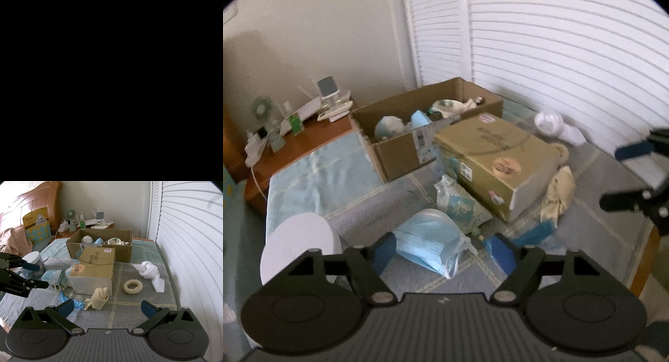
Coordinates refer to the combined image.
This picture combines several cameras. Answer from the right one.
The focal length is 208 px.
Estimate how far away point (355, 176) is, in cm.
30.9
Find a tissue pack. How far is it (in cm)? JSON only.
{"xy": [460, 209], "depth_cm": 22.2}
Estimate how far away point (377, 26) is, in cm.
67.3
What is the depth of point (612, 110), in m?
0.258
